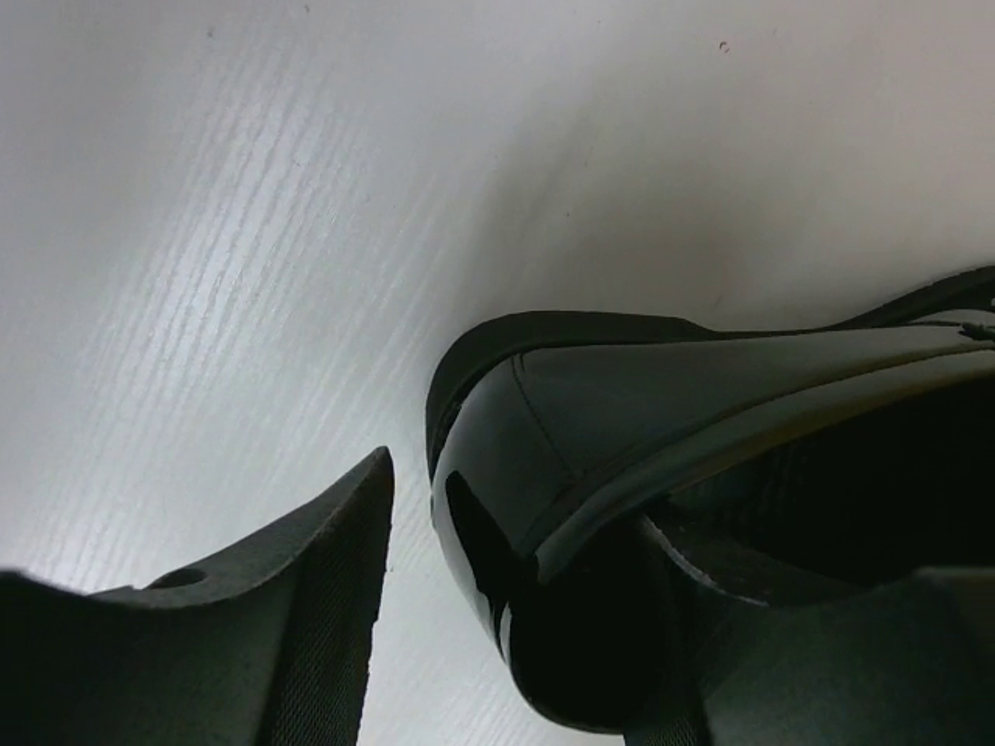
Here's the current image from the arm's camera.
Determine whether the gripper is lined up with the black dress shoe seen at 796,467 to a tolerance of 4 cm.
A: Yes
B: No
B

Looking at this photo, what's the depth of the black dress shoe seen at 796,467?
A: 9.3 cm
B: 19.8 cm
B

